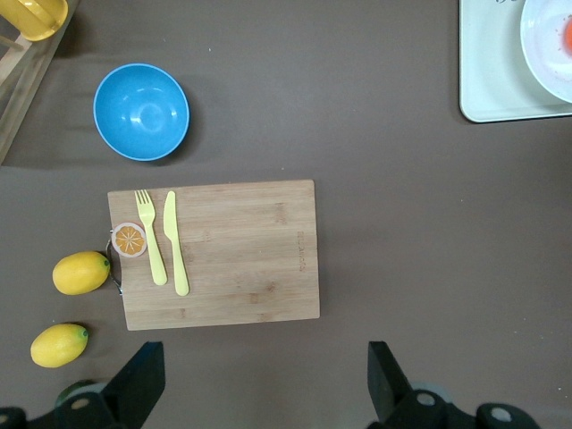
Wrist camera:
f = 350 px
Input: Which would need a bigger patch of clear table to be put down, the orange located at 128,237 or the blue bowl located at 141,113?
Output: the blue bowl
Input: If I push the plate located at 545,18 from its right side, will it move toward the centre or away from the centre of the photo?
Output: toward the centre
